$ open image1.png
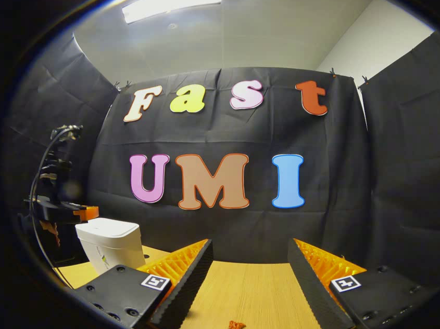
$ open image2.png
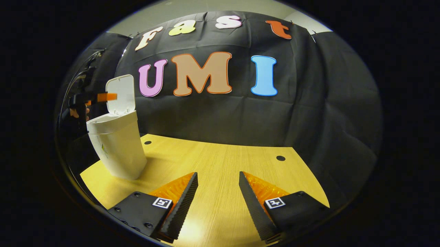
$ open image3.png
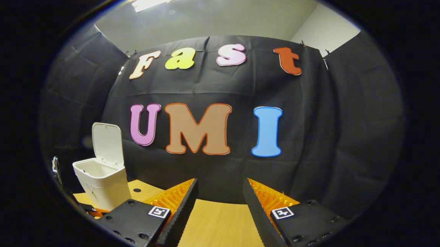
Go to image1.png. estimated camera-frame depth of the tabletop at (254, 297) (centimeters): 42.1
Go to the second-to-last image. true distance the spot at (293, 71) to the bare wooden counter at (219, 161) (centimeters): 75.5
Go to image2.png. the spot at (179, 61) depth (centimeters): 53.7
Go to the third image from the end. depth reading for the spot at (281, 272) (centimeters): 60.9
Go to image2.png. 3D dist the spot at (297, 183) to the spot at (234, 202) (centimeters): 28.3
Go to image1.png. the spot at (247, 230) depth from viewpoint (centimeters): 76.1
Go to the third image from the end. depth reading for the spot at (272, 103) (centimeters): 90.8
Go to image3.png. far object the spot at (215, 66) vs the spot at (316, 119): spot at (215, 66)
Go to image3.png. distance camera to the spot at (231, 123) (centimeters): 61.4
